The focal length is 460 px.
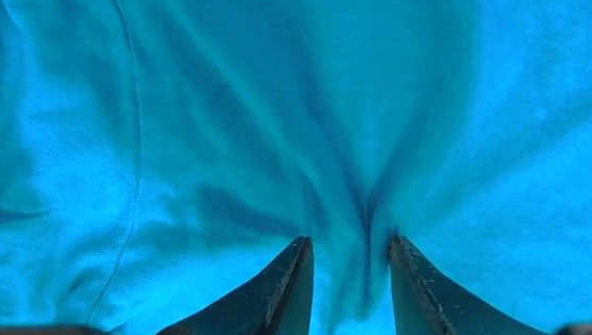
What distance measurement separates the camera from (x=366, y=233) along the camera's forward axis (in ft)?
0.487

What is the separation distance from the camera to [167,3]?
124 millimetres

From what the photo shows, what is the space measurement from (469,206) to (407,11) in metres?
0.063

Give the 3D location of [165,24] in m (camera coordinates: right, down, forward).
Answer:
(-0.033, -0.037, 0.127)

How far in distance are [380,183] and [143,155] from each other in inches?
2.79

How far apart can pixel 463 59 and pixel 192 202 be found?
0.091 meters

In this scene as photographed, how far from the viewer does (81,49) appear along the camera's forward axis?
0.131 m

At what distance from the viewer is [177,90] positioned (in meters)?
0.134

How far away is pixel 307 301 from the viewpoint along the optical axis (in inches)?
5.12

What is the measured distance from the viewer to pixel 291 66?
0.129 meters

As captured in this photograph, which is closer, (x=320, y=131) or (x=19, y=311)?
(x=320, y=131)

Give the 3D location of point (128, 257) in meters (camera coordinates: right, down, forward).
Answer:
(-0.053, 0.029, 0.156)

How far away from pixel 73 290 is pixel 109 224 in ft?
0.101

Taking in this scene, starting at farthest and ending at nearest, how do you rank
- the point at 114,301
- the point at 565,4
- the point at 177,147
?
the point at 114,301
the point at 177,147
the point at 565,4

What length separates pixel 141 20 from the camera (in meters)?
0.127

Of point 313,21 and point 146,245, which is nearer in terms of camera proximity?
point 313,21

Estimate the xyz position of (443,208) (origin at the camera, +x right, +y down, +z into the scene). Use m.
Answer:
(0.047, 0.013, 0.143)

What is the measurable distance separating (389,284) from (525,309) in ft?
0.168

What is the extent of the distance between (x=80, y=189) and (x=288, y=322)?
0.085 metres

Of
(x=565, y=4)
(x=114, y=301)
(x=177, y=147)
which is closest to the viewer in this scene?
(x=565, y=4)

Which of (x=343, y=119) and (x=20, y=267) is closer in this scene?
(x=343, y=119)

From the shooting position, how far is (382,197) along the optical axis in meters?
0.143

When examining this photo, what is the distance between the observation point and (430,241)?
0.489 ft
